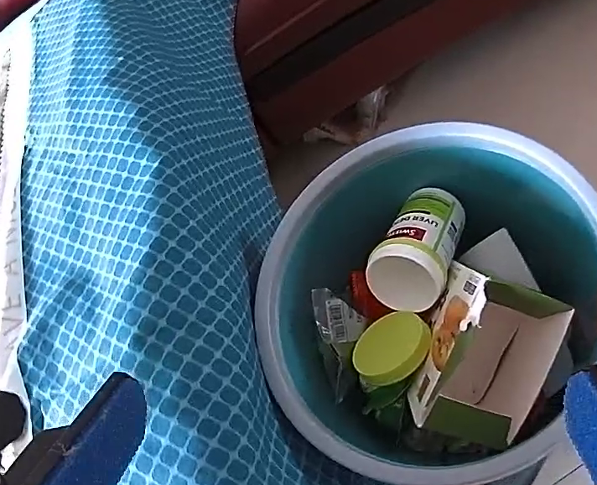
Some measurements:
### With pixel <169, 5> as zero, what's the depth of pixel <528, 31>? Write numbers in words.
thirty-four centimetres

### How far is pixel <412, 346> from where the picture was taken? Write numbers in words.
thirty-two centimetres

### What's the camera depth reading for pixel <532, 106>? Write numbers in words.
eighty centimetres

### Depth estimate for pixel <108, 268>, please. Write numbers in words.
thirty-two centimetres

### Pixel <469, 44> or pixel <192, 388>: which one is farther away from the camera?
pixel <469, 44>

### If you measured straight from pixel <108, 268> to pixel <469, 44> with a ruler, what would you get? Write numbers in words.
eighty-five centimetres

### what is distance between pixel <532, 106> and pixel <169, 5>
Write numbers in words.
sixty-two centimetres

